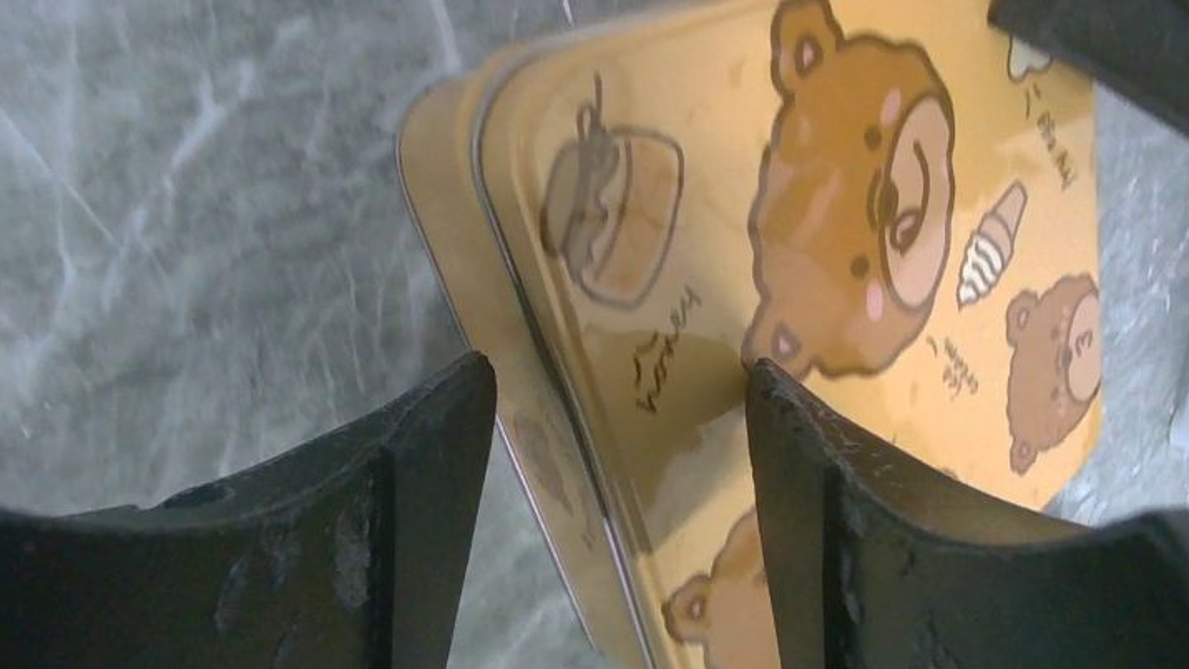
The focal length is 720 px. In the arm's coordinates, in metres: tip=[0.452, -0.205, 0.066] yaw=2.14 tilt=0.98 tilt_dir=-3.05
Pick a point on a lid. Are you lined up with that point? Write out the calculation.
Lid: pixel (809, 214)
Spot straight below the gripper: (618, 367)
Offset right in the picture ~ 0.036 m
Offset up in the picture ~ 0.032 m
Picture right, in the arm's axes = (cos(yaw), sin(yaw)) = (cos(2.14), sin(2.14)) = (-0.539, 0.842)
Picture up, in the arm's axes = (-sin(yaw), cos(yaw)) = (-0.842, -0.539)
Move = offset right * picture right + offset up * picture up = 0.036 * (-0.539, 0.842) + 0.032 * (-0.842, -0.539) = (-0.046, 0.013) m
Target = tip + move = (0.452, -0.205) + (-0.046, 0.013) = (0.406, -0.192) m
Length of the move = sqrt((-0.046)**2 + 0.013**2) = 0.048 m
Lined up (within 0.02 m)? 0.048 >= 0.02, so no
